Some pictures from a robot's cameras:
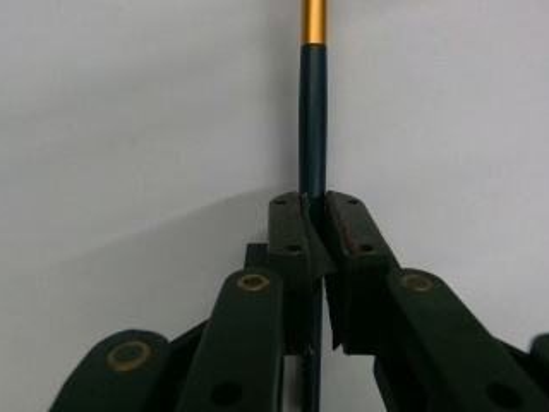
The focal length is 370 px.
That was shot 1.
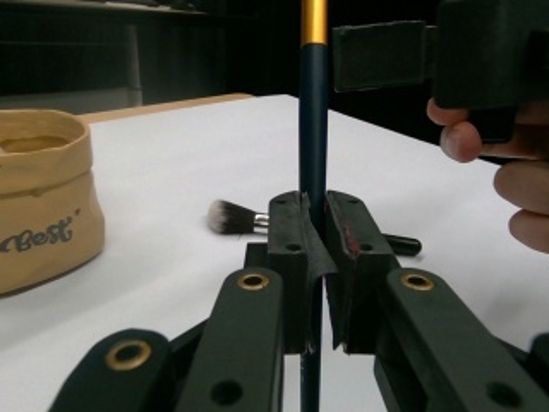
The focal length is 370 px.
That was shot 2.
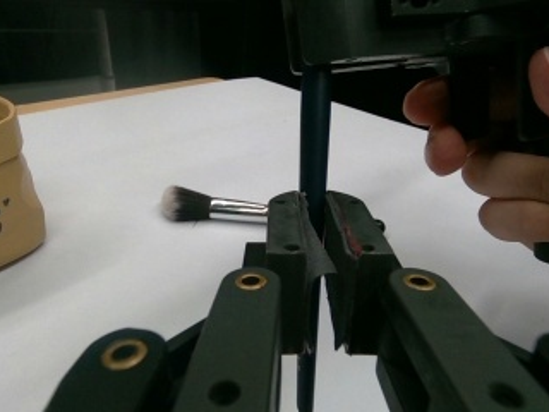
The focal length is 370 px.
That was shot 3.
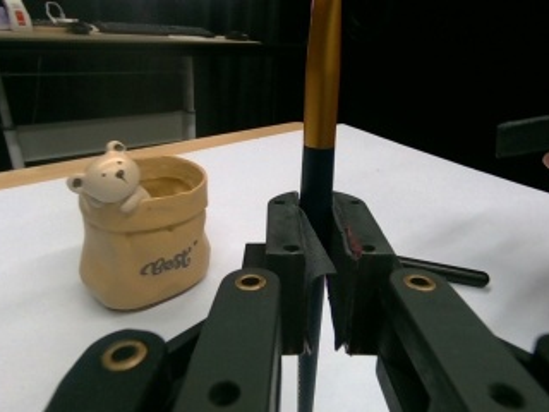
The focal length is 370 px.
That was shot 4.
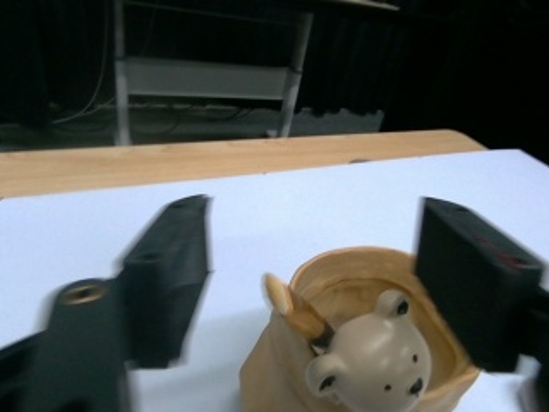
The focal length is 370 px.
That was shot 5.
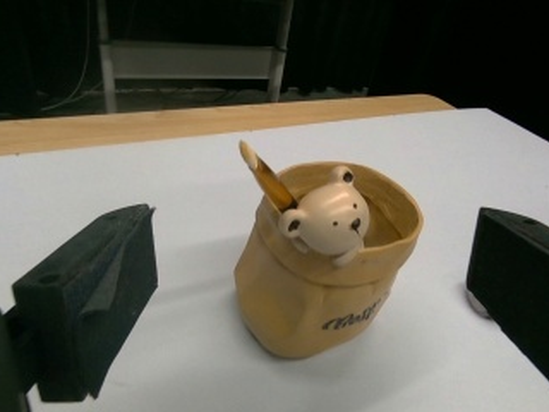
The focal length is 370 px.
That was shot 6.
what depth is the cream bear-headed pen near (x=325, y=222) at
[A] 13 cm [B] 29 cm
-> A
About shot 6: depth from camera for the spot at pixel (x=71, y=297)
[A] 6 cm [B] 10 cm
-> A
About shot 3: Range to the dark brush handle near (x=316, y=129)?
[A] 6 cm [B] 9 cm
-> B
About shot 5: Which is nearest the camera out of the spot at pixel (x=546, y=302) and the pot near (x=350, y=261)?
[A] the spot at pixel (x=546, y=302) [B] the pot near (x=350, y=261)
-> A
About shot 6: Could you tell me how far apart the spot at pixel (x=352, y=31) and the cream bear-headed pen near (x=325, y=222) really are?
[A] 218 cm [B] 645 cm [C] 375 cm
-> A
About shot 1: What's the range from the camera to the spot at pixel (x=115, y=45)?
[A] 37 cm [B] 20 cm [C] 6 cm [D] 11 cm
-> D
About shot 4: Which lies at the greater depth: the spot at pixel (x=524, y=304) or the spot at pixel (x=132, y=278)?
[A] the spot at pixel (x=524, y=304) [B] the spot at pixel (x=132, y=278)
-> A
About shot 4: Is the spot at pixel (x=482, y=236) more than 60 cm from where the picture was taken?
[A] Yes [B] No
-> B
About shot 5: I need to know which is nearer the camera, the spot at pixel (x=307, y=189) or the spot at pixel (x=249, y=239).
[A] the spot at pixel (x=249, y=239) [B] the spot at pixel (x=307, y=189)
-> A
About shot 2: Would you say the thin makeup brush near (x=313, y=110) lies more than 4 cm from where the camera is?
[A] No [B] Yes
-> B
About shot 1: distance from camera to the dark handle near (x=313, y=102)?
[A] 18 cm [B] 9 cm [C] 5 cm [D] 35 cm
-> B
